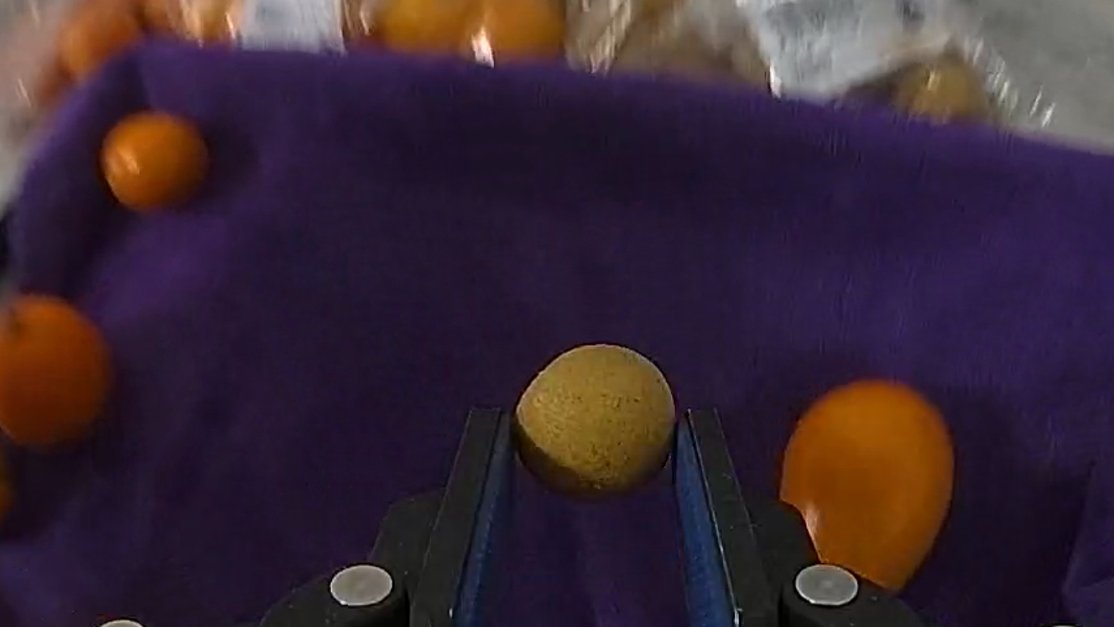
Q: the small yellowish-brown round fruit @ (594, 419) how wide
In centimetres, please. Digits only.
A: 2.3
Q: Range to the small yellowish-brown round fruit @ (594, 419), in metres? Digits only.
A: 0.111
